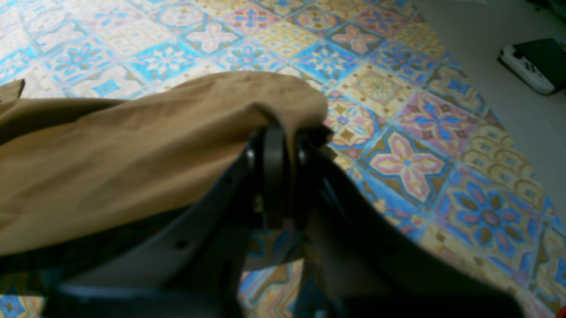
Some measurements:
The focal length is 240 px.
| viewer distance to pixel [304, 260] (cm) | 20.3 |
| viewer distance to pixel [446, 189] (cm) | 24.9 |
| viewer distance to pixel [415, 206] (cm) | 23.7 |
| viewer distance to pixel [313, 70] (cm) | 35.3 |
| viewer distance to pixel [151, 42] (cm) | 37.9 |
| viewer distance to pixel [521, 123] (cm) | 31.4 |
